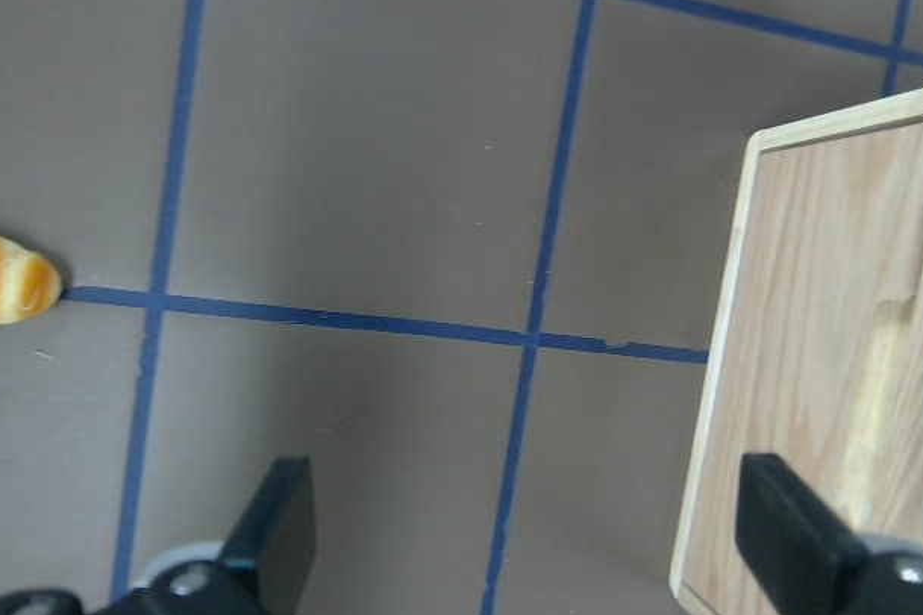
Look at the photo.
My fingers vs the toy bread loaf at (17,285): how far apart, left to right?

For the toy bread loaf at (17,285): 26.4 cm to the left.

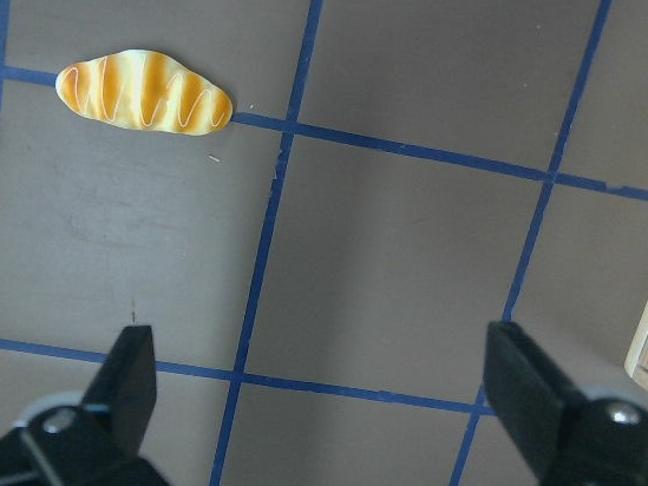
My fingers vs the toy bread loaf at (141,90): how far apart, left to right?

For the toy bread loaf at (141,90): 12.2 cm to the left.

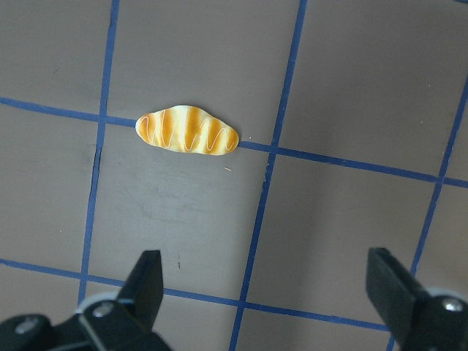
My fingers vs the toy bread loaf at (180,128): how far apart, left to right?

For the toy bread loaf at (180,128): 9.3 cm to the left.

